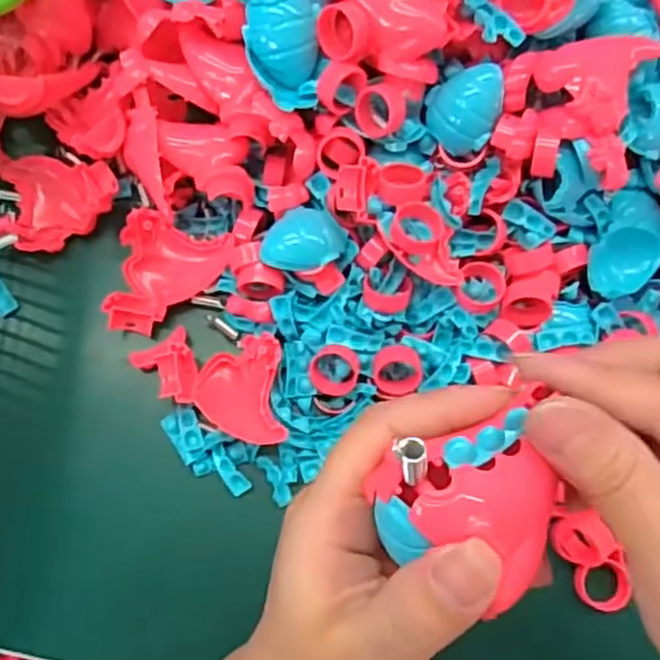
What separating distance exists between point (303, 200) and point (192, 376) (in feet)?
0.371

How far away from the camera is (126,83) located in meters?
0.367

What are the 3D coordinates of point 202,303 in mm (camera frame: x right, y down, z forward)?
(-72, -15, 394)

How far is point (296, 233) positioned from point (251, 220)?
0.115 ft

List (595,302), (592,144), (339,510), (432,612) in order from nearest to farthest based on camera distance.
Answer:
(432,612), (339,510), (592,144), (595,302)

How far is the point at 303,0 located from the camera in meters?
0.350

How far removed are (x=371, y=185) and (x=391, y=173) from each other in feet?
0.039

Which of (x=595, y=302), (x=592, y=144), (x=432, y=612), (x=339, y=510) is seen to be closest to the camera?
(x=432, y=612)

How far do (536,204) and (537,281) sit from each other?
0.132 feet

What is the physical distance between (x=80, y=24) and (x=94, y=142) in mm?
74

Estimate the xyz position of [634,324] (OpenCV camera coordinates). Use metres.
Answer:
(0.160, -0.003, 0.374)

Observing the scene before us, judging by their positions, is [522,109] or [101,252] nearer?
[522,109]

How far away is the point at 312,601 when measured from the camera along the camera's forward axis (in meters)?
0.208

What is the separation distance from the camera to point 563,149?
348mm

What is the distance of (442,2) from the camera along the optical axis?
13.38 inches

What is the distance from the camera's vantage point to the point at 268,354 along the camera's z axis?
366mm

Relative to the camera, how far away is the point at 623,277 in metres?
0.383

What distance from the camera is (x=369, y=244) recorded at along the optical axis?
375 mm

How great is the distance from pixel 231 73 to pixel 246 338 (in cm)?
14.4

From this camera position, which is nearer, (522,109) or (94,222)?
(522,109)

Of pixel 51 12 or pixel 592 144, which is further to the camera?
pixel 51 12

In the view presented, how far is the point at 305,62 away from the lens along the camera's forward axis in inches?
14.24

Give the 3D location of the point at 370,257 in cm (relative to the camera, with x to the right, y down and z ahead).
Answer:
(2.1, -3.9, 37.5)
